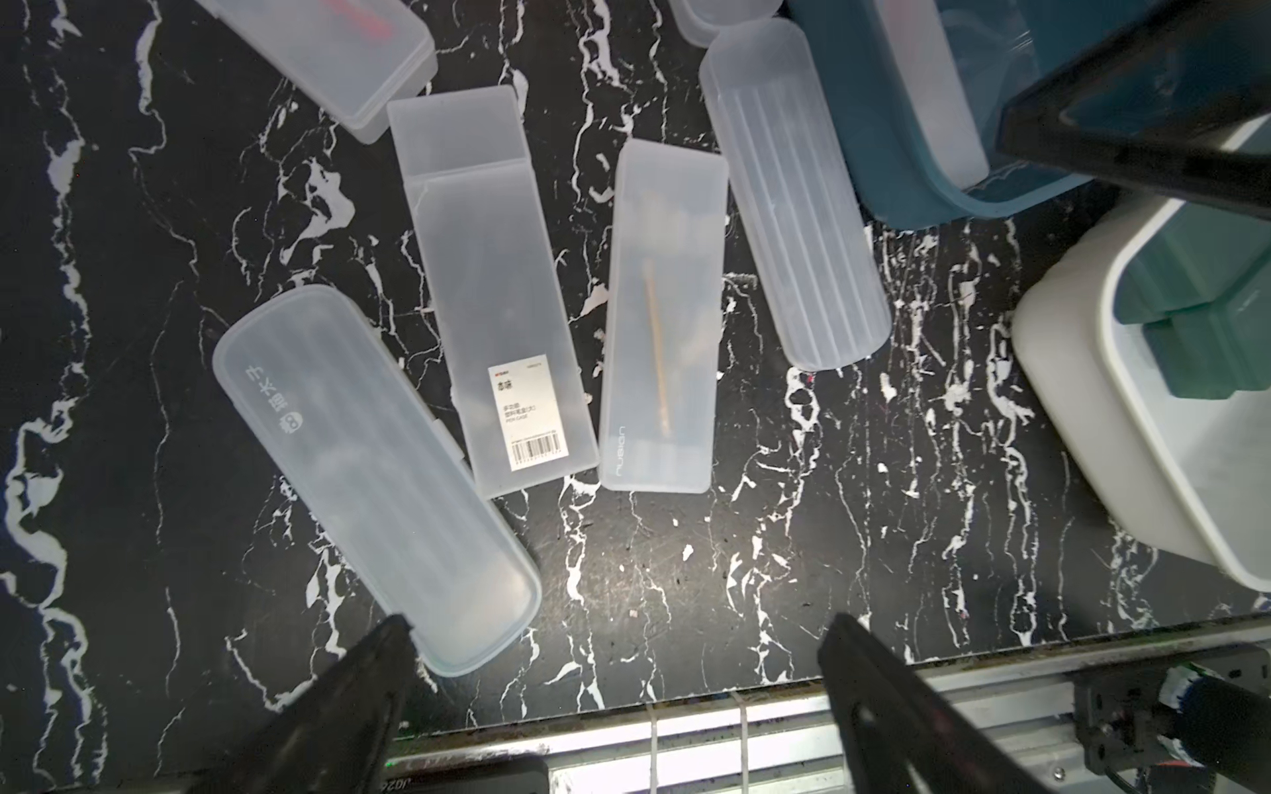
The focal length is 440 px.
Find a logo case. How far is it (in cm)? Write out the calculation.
Position in the image: (371, 474)
Edges: (263, 304), (502, 651)
Span in the image = √((502 - 263)² + (651 - 304)²) = 421 px
Actual span ≈ 21.7 cm
Distance = focal length · actual span / span in the image = 440 · 21.7 / 421 = 22.7 cm
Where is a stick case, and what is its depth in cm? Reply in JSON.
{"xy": [664, 315], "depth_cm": 28.4}
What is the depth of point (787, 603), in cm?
30.1
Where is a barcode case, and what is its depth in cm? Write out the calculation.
Position in the image: (492, 294)
Edges: (432, 302), (555, 273)
Span in the image = √((555 - 432)² + (302 - 273)²) = 126 px
Actual span ≈ 6.9 cm
Distance = focal length · actual span / span in the image = 440 · 6.9 / 126 = 24.1 cm
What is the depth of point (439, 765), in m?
0.256
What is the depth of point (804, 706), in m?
0.300
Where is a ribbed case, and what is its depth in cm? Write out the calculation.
Position in the image: (791, 200)
Edges: (739, 209), (848, 175)
Span in the image = √((848 - 739)² + (209 - 175)²) = 114 px
Actual span ≈ 7.8 cm
Distance = focal length · actual span / span in the image = 440 · 7.8 / 114 = 30.1 cm
